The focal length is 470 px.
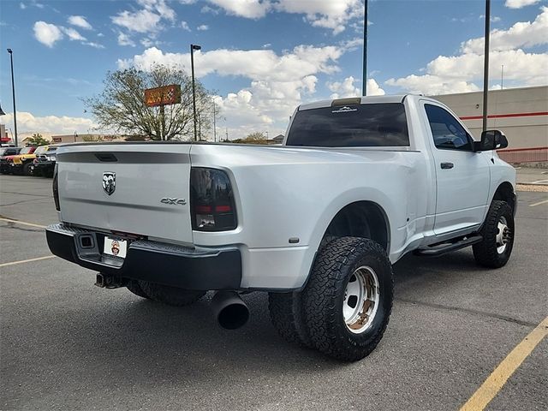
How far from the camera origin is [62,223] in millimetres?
3617

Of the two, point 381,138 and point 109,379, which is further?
point 381,138

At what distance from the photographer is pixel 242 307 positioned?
2.77m

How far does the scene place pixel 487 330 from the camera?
146 inches

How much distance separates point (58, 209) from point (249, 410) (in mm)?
2152

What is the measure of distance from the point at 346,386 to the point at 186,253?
128cm

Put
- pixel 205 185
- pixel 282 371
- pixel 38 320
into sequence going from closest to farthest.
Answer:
1. pixel 205 185
2. pixel 282 371
3. pixel 38 320

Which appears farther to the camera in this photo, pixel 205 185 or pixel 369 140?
pixel 369 140

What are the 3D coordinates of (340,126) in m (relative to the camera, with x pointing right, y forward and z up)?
(0.68, 4.79, 0.81)

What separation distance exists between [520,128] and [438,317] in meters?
33.2

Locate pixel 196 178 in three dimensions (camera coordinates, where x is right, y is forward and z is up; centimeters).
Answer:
(-43, 262, 15)

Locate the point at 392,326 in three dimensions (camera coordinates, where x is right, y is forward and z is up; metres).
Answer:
(0.97, 3.82, -0.99)

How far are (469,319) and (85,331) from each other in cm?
320

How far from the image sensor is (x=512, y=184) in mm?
6004

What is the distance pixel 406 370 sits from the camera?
3066mm

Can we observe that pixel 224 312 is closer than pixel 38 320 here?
Yes

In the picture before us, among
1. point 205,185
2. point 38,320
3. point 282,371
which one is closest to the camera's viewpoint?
point 205,185

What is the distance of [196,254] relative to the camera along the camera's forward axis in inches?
103

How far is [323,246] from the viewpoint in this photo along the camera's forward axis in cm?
316

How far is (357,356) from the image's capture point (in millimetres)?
3143

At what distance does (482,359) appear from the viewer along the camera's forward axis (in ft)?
10.5

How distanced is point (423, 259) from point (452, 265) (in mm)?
470

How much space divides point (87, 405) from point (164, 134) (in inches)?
1042
